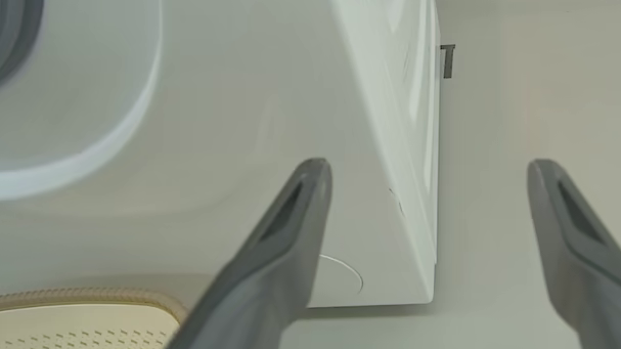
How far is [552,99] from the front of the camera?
24.44 inches

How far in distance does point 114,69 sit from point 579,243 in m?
0.291

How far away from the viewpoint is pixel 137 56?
305 millimetres

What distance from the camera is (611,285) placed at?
0.249 feet

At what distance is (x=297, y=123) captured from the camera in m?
0.306

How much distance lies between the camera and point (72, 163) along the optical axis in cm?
38.0

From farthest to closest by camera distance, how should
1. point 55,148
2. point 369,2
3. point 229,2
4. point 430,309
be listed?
point 430,309 → point 55,148 → point 369,2 → point 229,2

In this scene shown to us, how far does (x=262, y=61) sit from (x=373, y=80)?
0.066 metres

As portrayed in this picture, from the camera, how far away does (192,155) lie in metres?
0.341

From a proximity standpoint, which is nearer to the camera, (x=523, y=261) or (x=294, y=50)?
(x=294, y=50)

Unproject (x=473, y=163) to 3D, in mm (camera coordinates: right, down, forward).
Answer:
(196, -15, 590)

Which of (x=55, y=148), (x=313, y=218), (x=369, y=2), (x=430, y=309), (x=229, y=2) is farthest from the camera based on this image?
(x=430, y=309)

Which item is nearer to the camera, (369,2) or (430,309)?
(369,2)

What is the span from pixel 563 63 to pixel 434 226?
34.3 centimetres

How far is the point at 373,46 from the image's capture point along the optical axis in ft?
0.994

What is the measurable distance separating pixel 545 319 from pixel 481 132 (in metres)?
0.263

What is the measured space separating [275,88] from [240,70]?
2.1 centimetres

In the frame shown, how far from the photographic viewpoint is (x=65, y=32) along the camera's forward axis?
0.998 feet

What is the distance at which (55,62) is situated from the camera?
1.062ft

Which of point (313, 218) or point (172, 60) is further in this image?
point (172, 60)

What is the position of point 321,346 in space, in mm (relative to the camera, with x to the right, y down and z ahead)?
(12, 166, 498)

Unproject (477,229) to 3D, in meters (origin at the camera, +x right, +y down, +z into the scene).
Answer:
(0.180, 0.060, 0.528)

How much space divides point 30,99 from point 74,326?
207mm
